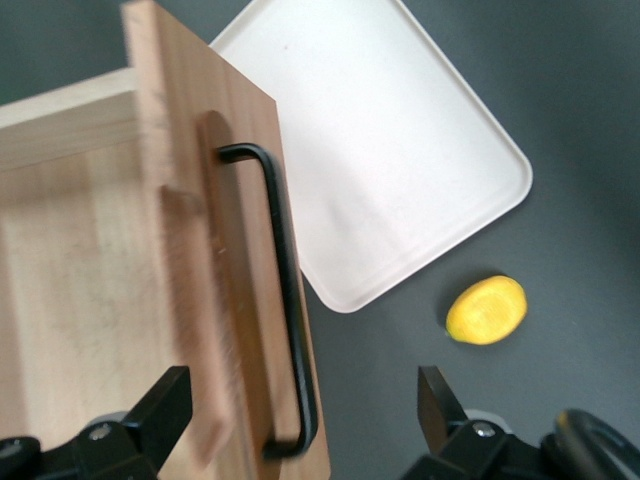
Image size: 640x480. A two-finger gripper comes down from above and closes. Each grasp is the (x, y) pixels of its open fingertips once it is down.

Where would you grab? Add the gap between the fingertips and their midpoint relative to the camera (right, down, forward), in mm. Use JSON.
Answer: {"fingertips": [[466, 273], [507, 340]], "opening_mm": 81, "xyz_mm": [171, 70, 405]}

